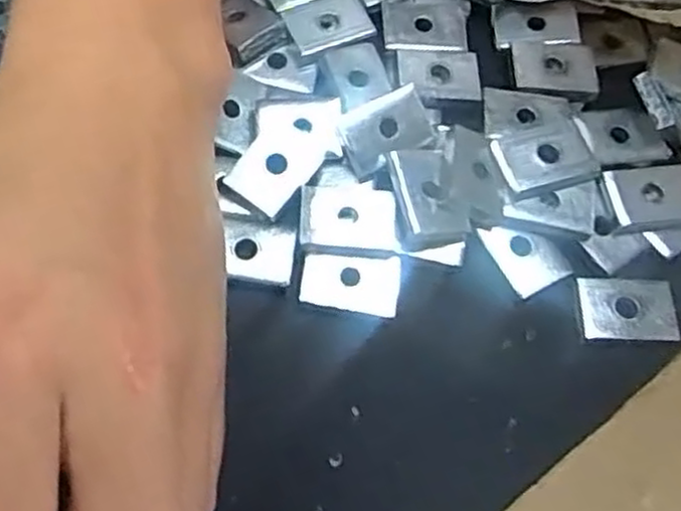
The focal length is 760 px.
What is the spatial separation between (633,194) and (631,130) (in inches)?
0.92

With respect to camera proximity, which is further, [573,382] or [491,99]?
[491,99]

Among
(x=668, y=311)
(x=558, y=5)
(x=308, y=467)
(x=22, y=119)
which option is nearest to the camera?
(x=22, y=119)

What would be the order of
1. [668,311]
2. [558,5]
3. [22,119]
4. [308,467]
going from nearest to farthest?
[22,119] < [308,467] < [668,311] < [558,5]

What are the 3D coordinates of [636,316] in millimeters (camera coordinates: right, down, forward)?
(85, 17, 225)

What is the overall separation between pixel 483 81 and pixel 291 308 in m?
0.098

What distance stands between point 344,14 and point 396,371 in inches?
4.69

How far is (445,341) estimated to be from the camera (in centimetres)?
22.2

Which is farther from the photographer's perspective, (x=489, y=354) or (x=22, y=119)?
(x=489, y=354)

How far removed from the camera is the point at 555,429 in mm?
211

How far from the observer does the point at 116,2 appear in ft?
0.605

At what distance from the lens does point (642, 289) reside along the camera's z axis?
0.752 ft

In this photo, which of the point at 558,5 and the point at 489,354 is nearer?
the point at 489,354

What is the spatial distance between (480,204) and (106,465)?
0.442ft

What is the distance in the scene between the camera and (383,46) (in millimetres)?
248

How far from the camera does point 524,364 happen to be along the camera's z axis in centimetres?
22.1

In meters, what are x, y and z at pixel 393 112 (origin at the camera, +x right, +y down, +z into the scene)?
(0.016, -0.044, 0.233)

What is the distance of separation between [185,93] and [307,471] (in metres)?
0.104

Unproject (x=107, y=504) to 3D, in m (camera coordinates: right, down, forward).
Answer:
(-0.042, 0.044, 0.135)

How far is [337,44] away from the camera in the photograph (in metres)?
0.248

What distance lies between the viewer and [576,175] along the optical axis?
0.763 ft

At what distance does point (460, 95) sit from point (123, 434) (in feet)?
0.517

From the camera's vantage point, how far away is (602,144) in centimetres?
24.0
